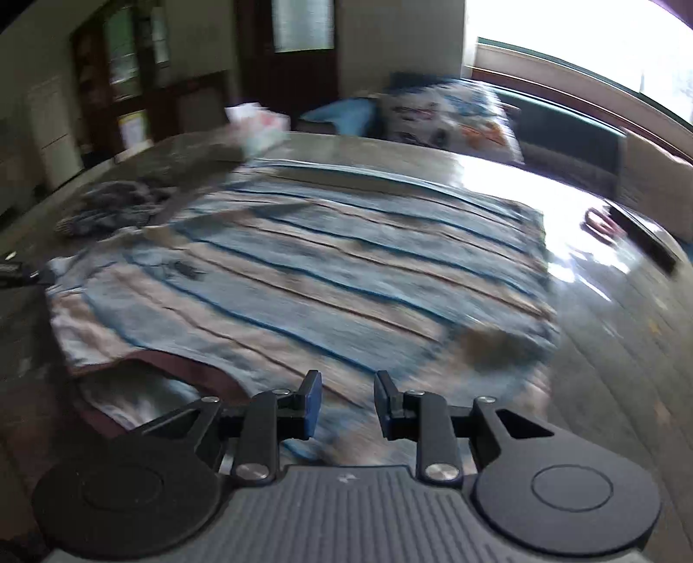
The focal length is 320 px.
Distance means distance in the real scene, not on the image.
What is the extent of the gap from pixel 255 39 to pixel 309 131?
158.5cm

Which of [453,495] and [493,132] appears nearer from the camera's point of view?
[453,495]

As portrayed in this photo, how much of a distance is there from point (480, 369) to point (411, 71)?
197.7cm

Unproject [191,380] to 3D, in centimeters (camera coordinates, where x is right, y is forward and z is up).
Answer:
(-10.2, 19.0, -5.2)

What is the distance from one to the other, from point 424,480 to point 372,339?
164 mm

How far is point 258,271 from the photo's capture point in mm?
278

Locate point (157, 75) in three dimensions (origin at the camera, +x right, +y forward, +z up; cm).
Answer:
(-172.9, 200.8, 205.9)

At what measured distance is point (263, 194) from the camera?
386 millimetres

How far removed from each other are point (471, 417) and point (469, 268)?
0.207m

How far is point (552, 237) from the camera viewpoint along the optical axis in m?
0.325

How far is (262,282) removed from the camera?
0.878 feet

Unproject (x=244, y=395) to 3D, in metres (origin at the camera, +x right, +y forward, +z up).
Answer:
(-0.062, 0.183, -0.057)

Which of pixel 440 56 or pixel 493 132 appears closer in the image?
pixel 493 132

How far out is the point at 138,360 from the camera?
0.650 feet

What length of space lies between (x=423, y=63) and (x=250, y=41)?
4.594ft

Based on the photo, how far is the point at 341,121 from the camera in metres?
1.201

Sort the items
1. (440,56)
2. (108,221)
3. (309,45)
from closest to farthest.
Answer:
(108,221) → (440,56) → (309,45)

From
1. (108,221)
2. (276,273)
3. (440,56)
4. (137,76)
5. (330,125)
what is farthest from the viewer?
(137,76)

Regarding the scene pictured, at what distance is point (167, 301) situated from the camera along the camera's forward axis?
0.813 feet

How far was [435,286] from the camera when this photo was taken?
25.5cm

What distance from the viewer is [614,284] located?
265 millimetres

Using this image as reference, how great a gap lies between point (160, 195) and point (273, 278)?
0.910 ft

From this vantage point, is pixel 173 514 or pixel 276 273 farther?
pixel 276 273
